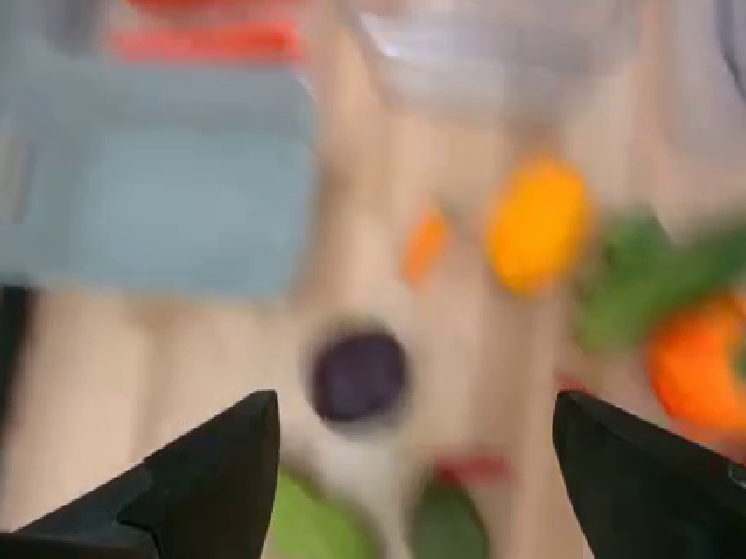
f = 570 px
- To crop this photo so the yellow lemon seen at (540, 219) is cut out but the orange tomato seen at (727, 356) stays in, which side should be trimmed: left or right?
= left
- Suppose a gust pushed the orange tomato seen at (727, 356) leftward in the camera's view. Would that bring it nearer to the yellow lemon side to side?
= yes
